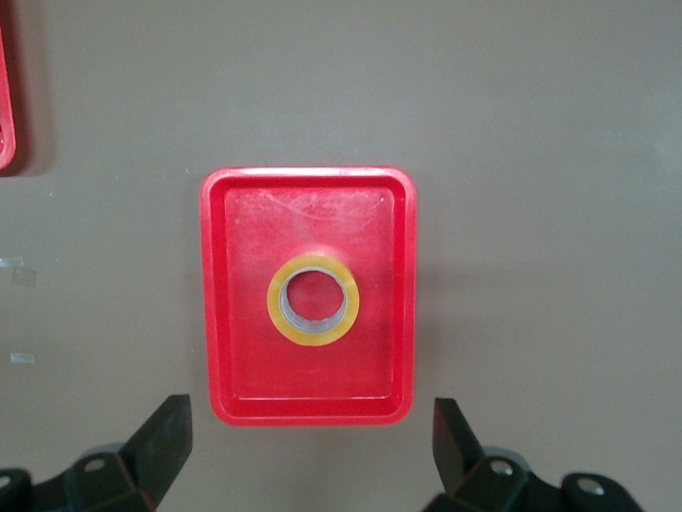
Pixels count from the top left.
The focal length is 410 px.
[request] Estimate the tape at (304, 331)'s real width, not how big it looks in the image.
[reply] 4.3 in.
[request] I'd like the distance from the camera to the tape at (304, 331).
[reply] 19.8 in.
